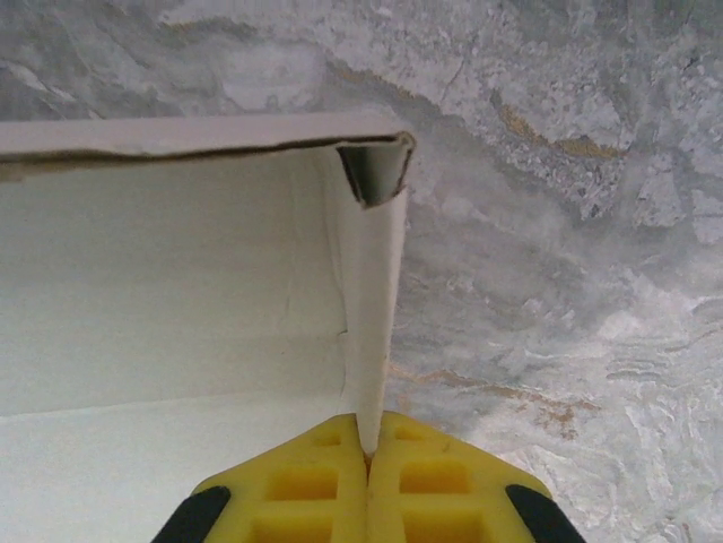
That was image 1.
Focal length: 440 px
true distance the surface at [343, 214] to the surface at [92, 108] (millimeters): 66
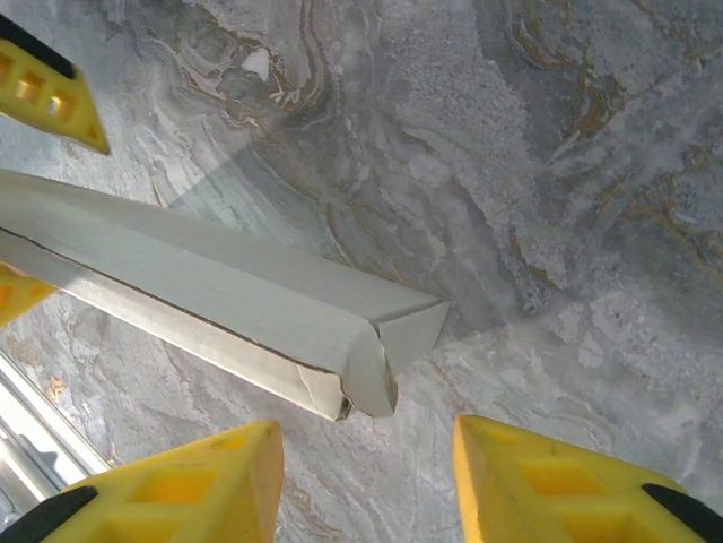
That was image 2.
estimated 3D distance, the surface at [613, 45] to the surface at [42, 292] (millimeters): 285
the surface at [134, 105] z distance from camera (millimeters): 312
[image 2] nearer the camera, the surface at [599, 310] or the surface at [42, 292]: surface at [42, 292]
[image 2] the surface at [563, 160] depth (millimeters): 221
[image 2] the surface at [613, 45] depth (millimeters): 215
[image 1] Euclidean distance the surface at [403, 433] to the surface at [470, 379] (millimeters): 55
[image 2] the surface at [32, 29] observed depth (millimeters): 349
